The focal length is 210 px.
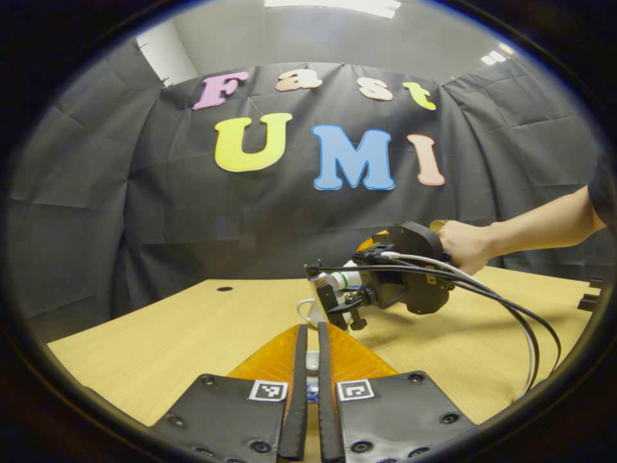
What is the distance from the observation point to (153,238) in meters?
0.705

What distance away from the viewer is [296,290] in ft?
2.123

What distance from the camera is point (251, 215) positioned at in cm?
77.7

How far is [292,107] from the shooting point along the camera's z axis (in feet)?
2.555

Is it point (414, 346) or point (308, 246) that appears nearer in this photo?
point (414, 346)

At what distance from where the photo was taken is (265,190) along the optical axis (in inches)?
30.40

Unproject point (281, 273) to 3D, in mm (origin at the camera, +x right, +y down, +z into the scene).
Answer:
(-110, 190, 811)

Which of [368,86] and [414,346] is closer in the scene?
[414,346]

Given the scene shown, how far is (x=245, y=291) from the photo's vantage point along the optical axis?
647 mm

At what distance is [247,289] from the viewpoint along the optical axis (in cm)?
67.8

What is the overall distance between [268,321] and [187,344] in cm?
19.2

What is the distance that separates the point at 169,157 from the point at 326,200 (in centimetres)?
71.9

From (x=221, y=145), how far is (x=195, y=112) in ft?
1.069

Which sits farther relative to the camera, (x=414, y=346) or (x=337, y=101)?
(x=337, y=101)

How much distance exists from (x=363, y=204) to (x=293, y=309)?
1.754 feet

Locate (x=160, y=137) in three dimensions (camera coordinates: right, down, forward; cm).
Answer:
(-70.4, -51.2, 69.9)

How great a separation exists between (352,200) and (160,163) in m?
0.855

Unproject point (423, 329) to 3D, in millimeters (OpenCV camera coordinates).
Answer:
(213, 206, 301)

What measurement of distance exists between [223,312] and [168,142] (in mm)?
859

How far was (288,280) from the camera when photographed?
31.53 inches

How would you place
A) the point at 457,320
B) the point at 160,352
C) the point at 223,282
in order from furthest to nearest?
the point at 223,282 → the point at 457,320 → the point at 160,352

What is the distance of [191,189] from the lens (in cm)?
73.1

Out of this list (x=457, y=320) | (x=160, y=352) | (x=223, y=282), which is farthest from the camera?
(x=223, y=282)
